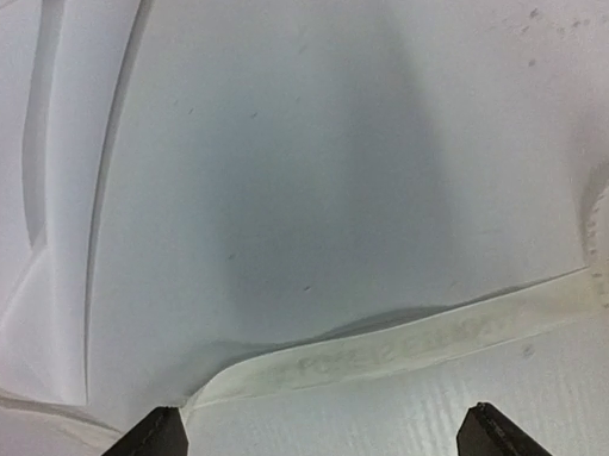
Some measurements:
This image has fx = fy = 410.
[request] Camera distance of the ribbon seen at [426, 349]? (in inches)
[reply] 7.2
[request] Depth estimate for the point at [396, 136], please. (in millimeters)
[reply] 194
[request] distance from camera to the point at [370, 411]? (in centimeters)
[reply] 18.9
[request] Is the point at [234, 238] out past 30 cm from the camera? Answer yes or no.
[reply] No.
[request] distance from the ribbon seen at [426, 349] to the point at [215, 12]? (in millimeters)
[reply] 228
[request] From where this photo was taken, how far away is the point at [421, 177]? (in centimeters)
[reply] 19.0
